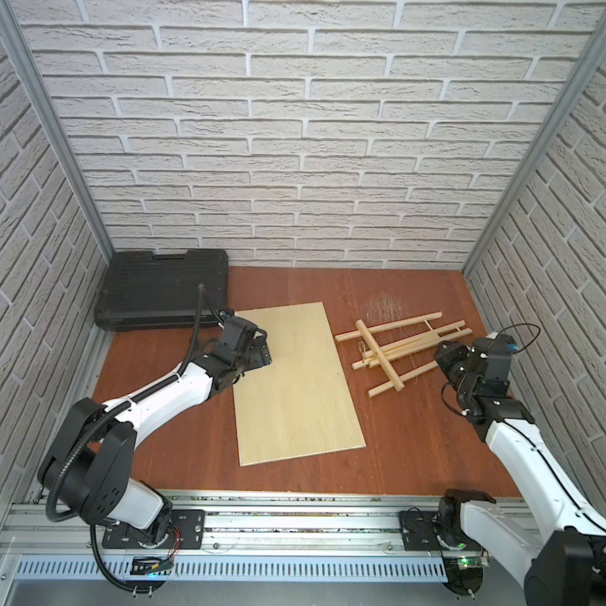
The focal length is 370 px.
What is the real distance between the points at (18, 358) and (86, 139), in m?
0.557
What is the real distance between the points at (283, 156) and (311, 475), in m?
0.793
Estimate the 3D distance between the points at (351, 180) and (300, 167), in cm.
14.6
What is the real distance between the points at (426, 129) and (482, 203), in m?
0.312
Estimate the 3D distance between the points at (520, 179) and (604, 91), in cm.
24.8
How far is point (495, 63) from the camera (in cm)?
79.2
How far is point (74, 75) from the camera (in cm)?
81.3
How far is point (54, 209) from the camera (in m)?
0.912
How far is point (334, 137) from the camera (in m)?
0.921
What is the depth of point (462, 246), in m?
1.202
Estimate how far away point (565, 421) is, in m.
0.846
